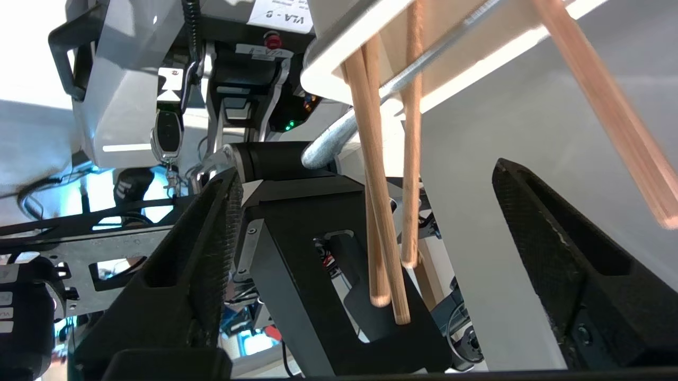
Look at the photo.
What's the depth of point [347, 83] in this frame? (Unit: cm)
12.7 centimeters

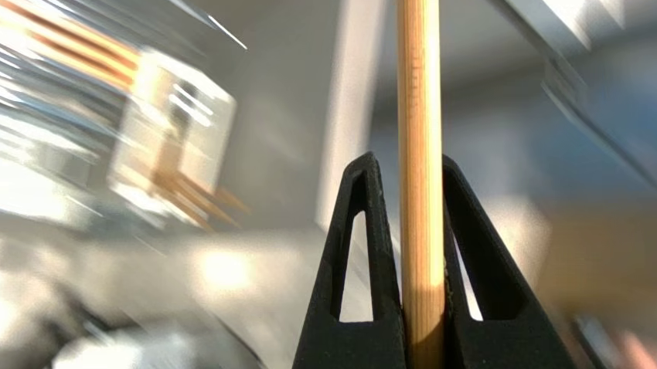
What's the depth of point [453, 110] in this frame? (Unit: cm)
86.0 centimeters

